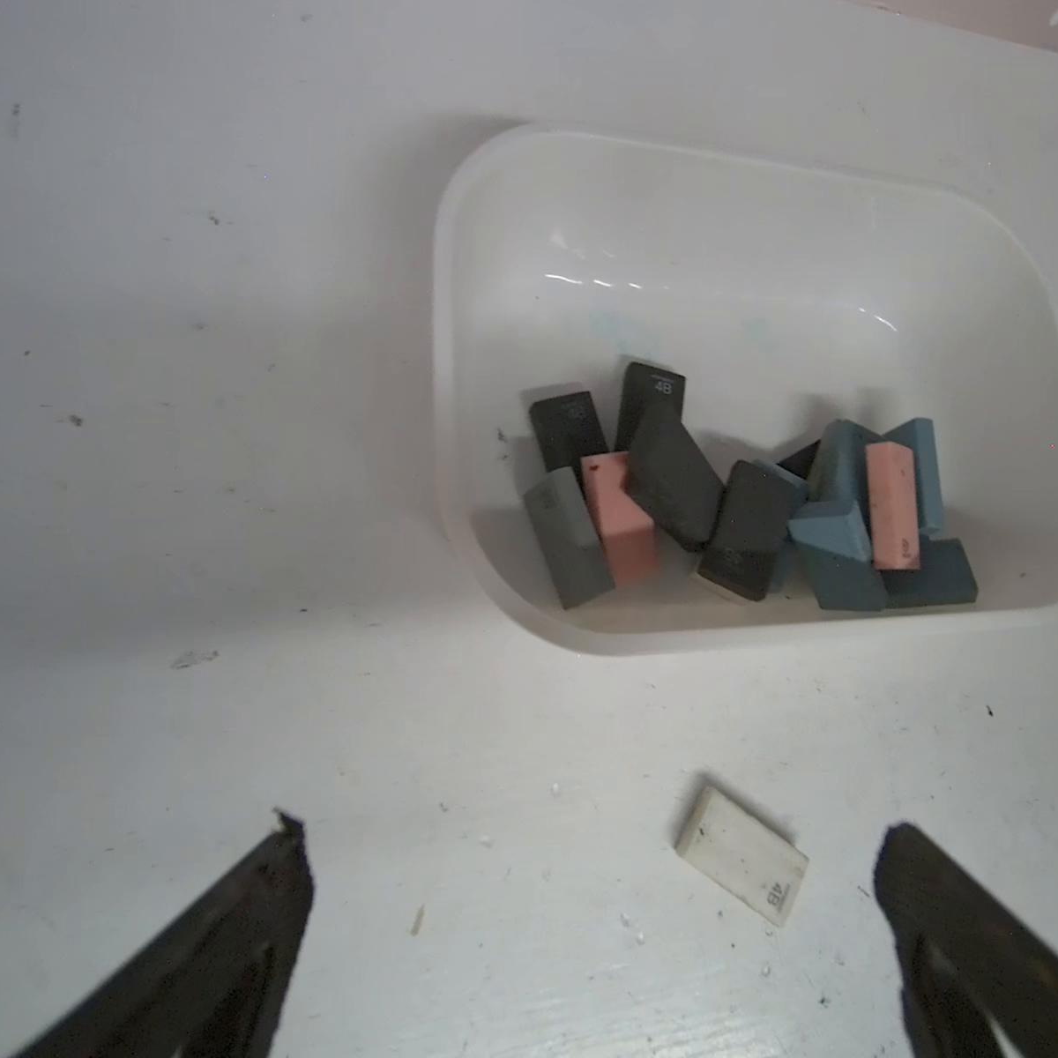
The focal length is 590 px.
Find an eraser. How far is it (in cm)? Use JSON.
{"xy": [742, 864], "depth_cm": 21.2}
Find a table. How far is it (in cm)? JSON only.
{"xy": [109, 459], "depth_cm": 19.9}
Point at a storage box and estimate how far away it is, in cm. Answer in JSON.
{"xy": [660, 228], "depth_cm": 23.7}
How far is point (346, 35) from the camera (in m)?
0.260
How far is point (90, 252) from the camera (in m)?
0.213
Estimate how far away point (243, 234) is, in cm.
22.8
